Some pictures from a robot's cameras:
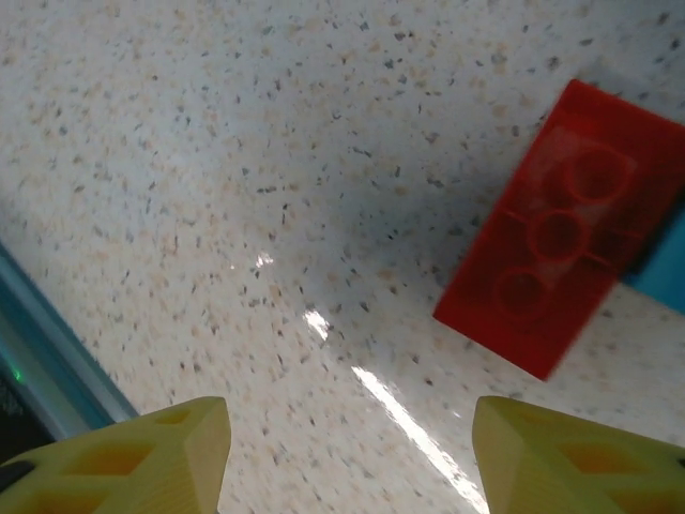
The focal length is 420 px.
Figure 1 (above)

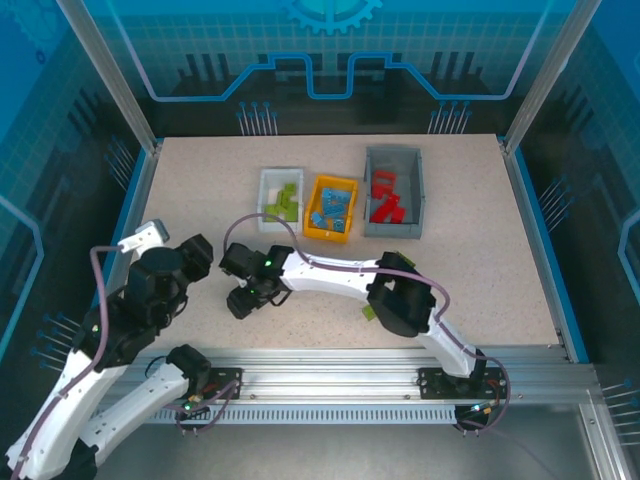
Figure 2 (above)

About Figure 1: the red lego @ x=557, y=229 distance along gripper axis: 22 mm
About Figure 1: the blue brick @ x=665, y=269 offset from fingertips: 64 mm right, 34 mm up and 7 mm forward
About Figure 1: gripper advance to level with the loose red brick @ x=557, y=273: 19 mm
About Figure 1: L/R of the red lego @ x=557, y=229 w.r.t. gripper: Right
